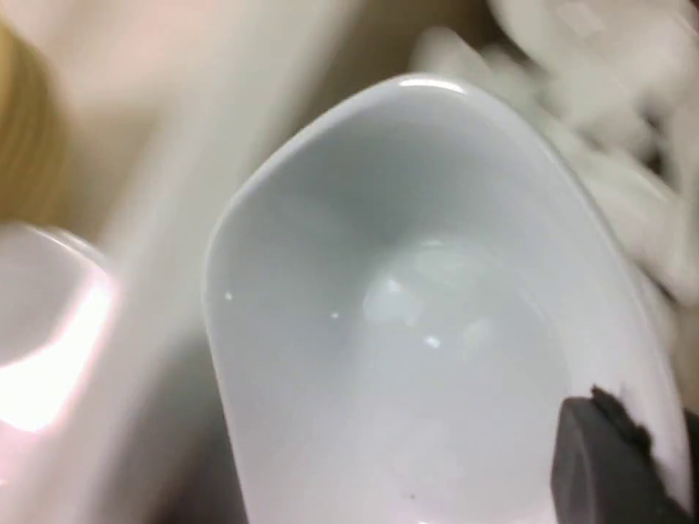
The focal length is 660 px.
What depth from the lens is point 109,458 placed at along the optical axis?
308 mm

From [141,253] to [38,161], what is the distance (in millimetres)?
139

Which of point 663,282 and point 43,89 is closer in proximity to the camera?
point 663,282

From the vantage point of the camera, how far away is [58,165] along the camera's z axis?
0.416 m

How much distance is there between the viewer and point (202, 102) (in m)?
0.321

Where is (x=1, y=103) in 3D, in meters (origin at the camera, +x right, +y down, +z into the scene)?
(-0.195, -0.089, 0.383)

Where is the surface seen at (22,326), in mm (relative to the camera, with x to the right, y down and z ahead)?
(-174, 34, 360)

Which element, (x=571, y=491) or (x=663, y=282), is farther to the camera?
(x=663, y=282)

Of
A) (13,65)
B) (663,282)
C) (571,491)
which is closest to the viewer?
(571,491)

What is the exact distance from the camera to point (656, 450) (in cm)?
9.6

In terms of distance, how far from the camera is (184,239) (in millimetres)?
325

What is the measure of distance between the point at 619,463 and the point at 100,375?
0.271 m

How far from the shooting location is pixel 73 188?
44.3 cm

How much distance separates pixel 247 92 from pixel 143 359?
0.140 metres

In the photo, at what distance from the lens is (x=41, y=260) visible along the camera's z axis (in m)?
0.363

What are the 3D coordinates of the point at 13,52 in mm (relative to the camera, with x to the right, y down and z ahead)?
(-197, -123, 400)

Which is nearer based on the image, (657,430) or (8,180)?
(657,430)

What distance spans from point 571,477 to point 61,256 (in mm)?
331

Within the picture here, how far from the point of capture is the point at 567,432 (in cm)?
9.9

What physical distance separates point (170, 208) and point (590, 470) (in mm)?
264

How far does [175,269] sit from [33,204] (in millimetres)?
140

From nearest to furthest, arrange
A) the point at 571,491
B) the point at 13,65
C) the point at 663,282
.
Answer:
the point at 571,491 < the point at 663,282 < the point at 13,65

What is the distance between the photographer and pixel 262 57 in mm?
330
